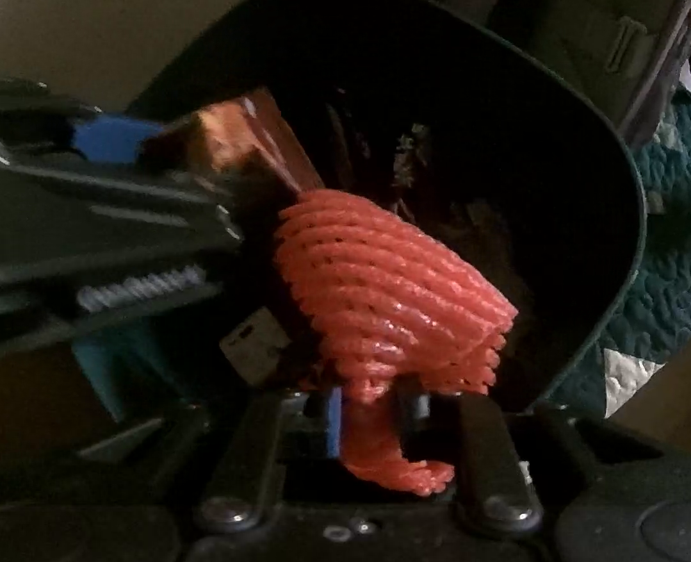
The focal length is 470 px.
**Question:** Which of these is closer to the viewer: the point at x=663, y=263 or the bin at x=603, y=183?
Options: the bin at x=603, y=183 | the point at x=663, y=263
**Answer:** the bin at x=603, y=183

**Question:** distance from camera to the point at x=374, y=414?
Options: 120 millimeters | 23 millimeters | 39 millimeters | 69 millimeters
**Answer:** 120 millimeters

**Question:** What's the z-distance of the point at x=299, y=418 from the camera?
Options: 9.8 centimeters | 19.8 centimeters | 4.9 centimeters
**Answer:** 9.8 centimeters

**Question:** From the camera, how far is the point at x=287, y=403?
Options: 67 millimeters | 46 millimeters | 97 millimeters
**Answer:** 97 millimeters

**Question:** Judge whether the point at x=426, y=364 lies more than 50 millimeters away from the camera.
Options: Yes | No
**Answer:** Yes

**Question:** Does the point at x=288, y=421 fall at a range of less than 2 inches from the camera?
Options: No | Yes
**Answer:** No

